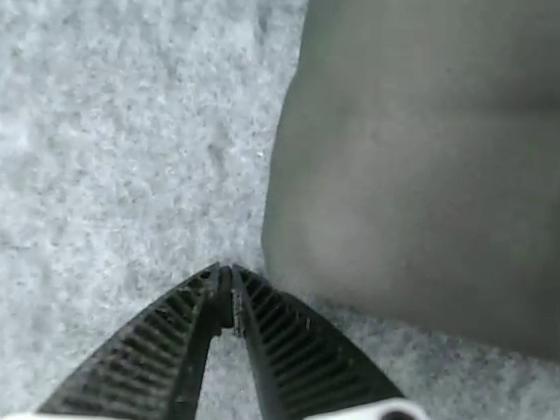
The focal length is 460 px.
In camera coordinates, the surface at (304, 309) has a depth of 11 cm.
The camera depth at the surface at (88, 39) is 11 cm.
The surface at (239, 165) has a depth from the camera of 12 cm.
The Euclidean distance from the surface at (239, 165) to the surface at (283, 329) measures 4 cm.
The depth of the surface at (53, 316) is 12 cm.
From the viewpoint of this photo, the surface at (283, 329) is 10 cm away.
The camera depth at the surface at (127, 108) is 11 cm.
The camera is separated from the surface at (19, 45) by 11 cm.
